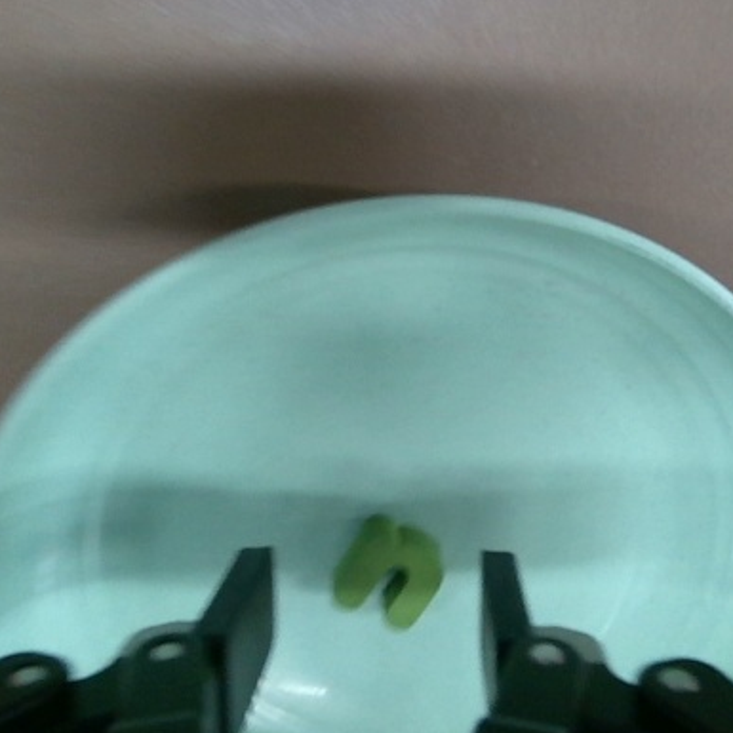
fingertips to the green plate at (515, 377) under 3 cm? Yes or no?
no
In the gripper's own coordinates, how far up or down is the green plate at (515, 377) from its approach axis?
up by 4.6 cm
